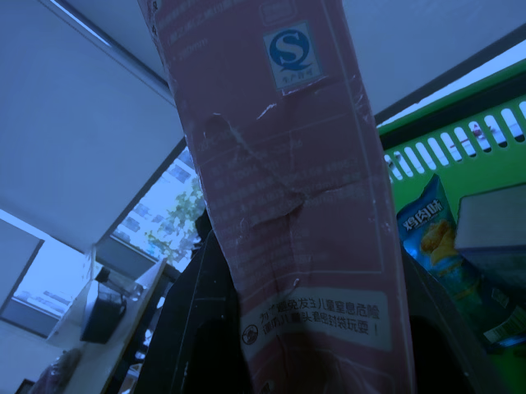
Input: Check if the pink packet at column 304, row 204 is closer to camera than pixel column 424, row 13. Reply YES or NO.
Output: YES
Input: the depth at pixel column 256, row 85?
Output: 2.4 inches
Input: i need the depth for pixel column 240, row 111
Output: 2.5 inches
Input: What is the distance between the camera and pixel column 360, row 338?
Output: 2.5 inches
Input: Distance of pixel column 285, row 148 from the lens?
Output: 2.5 inches
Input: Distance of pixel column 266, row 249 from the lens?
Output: 2.6 inches
